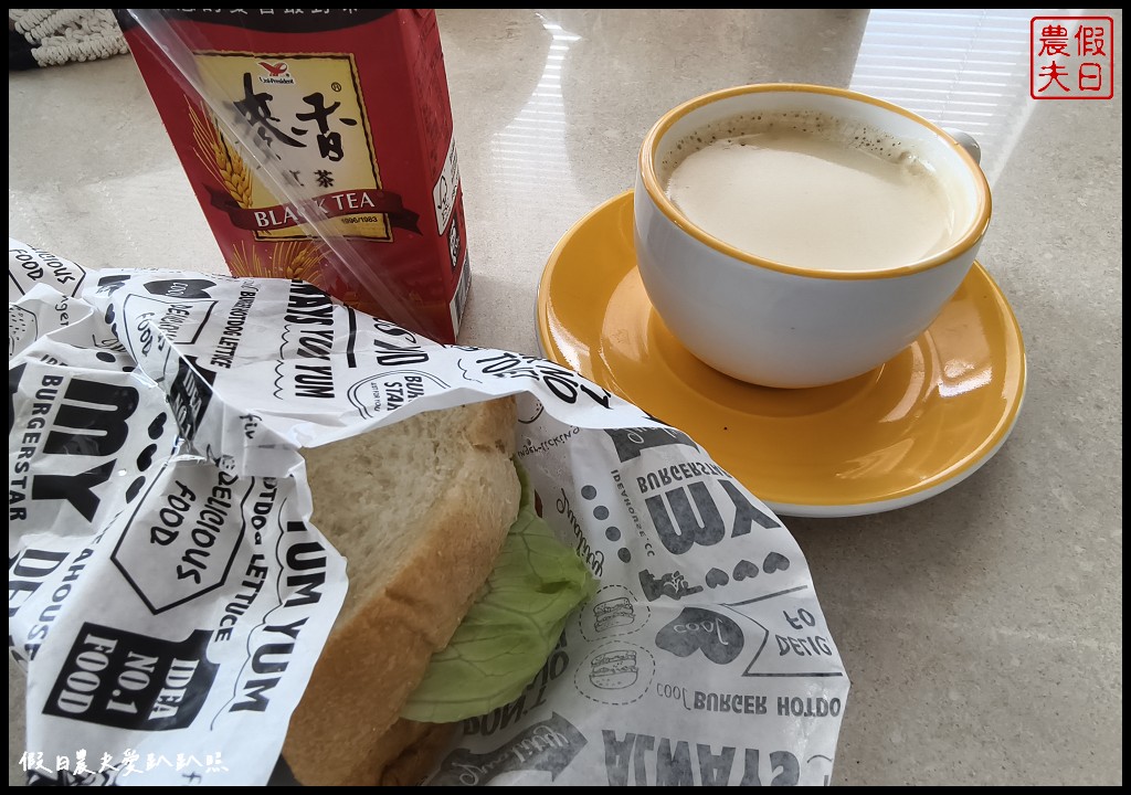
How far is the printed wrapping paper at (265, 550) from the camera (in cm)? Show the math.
Edges: (10, 561), (809, 566)
Actual span ≈ 18.2 cm
Apparent span = √((809 - 10)² + (566 - 561)²) = 799 px
Focal length ≈ 800 px
Distance from the camera = focal length · actual span / apparent span = 800 · 18.2 / 799 = 18.2 cm
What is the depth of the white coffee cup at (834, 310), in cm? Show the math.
Edges: (634, 212), (992, 212)
Actual span ≈ 10.1 cm
Apparent span = 992 - 634 = 358 px
Distance from the camera = focal length · actual span / apparent span = 800 · 10.1 / 358 = 22.6 cm
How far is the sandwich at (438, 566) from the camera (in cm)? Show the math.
Edges: (421, 412), (421, 780)
Actual span ≈ 8.8 cm
Apparent span = 780 - 412 = 368 px
Distance from the camera = focal length · actual span / apparent span = 800 · 8.8 / 368 = 19.1 cm
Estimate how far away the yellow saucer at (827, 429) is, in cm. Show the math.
Edges: (536, 316), (1018, 417)
Actual span ≈ 14.9 cm
Apparent span = √((1018 - 536)² + (417 - 316)²) = 492 px
Distance from the camera = focal length · actual span / apparent span = 800 · 14.9 / 492 = 24.2 cm
